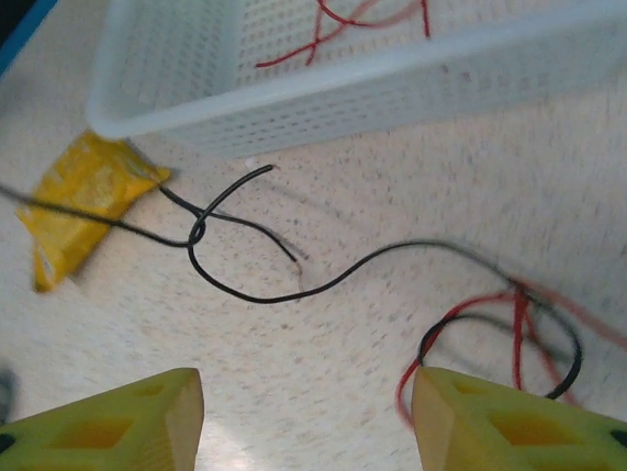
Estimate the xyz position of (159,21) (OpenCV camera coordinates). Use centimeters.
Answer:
(-12.0, -16.8, 32.8)

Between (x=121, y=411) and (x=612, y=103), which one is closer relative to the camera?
(x=121, y=411)

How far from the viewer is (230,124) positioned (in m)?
0.27

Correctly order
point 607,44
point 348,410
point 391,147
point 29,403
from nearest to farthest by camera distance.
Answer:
point 607,44
point 348,410
point 391,147
point 29,403

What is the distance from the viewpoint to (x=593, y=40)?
202 millimetres

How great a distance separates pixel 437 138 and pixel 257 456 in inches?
9.21

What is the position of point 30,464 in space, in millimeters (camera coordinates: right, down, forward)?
(-39, 31, 57)

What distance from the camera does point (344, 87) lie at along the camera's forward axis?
0.23 metres

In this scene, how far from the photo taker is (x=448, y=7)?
32.0 centimetres

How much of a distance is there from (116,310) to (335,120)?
22.8cm

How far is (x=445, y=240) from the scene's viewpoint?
0.27m

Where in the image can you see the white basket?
(278, 107)

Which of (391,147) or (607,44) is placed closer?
(607,44)

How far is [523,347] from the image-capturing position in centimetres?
23.1

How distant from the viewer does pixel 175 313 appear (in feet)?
1.05

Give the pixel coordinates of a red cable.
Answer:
[521,323]

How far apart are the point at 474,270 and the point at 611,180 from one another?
90 millimetres

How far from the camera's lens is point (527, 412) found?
0.07 metres

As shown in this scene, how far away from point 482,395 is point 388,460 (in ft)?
0.60
